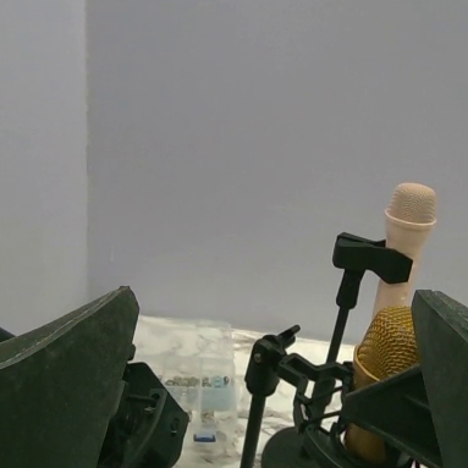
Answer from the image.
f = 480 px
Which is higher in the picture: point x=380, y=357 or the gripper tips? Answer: the gripper tips
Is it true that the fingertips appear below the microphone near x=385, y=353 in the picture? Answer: no
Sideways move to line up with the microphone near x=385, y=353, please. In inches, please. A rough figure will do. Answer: right 2
